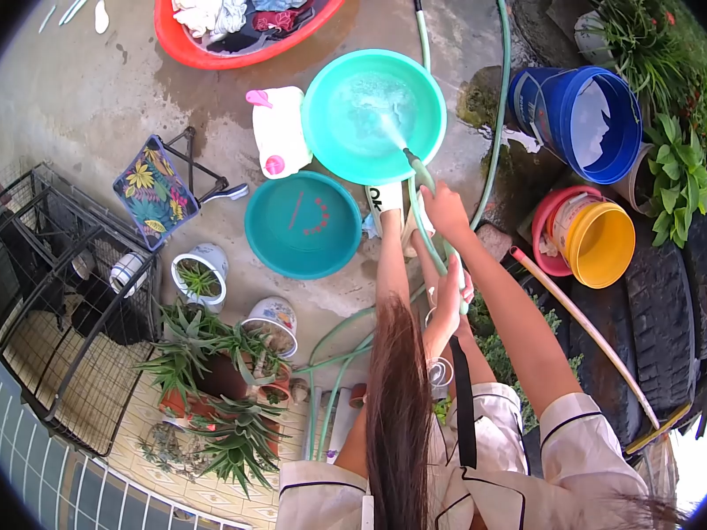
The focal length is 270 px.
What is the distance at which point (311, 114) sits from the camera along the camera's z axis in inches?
24.86

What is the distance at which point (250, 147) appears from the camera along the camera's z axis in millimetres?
797

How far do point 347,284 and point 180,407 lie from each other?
34.61 inches

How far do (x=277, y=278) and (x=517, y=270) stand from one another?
0.948m

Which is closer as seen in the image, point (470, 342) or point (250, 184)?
point (470, 342)

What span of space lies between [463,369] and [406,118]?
0.704m

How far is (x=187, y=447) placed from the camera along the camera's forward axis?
2.722 ft

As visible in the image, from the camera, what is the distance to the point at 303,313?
111.1cm

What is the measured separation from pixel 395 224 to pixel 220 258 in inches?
24.97

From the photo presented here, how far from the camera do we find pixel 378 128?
2.482 ft

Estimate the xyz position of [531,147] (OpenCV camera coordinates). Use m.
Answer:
(0.906, -0.603, 1.076)

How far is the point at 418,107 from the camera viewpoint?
2.265 ft

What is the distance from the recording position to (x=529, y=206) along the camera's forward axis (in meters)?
0.902

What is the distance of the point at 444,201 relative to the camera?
391 millimetres

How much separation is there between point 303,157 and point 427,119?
37.4 cm

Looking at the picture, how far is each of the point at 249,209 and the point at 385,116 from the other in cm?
50.2

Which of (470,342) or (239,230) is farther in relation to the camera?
(239,230)

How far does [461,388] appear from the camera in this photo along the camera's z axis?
0.436m

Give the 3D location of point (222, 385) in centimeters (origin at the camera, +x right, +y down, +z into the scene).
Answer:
(-61.8, 56.4, 107.7)

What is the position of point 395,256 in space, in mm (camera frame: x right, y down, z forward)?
(117, -24, 759)
